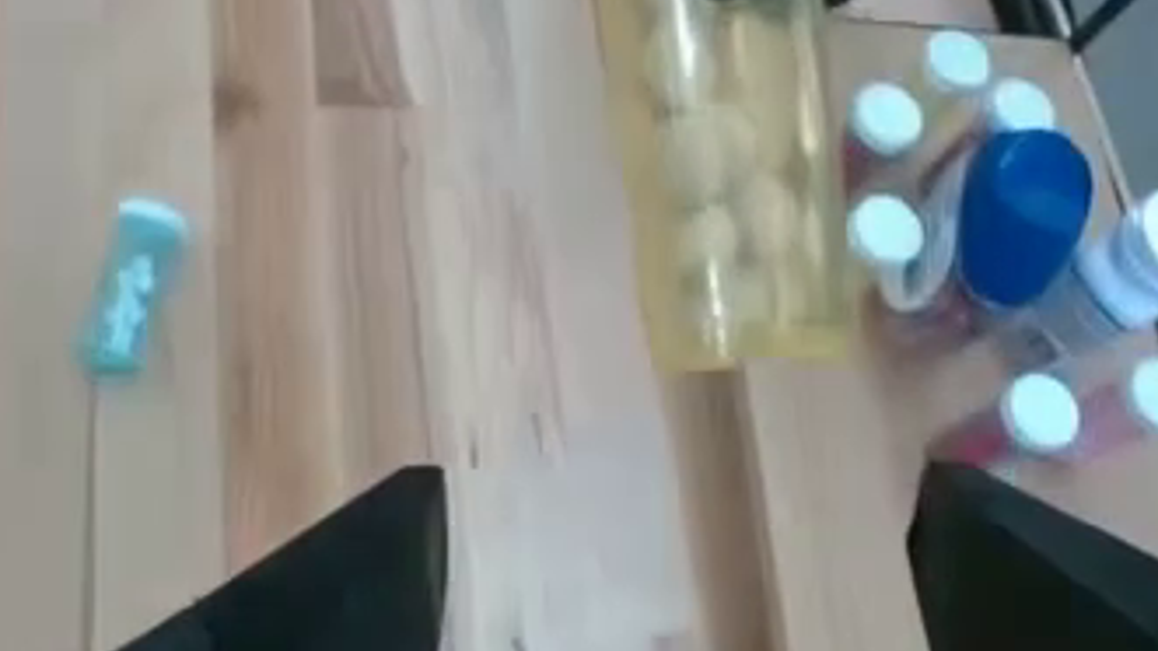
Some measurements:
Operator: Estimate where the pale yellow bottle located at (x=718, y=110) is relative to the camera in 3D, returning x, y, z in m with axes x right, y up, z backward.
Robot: (0.013, 0.020, -0.109)
